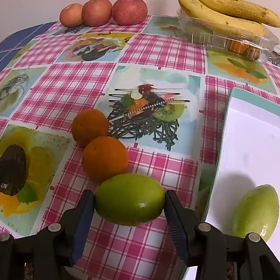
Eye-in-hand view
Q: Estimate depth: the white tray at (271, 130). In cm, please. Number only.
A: 15.1
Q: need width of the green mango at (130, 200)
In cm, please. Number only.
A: 4.6
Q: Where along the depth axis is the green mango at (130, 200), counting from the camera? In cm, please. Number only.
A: 10.3
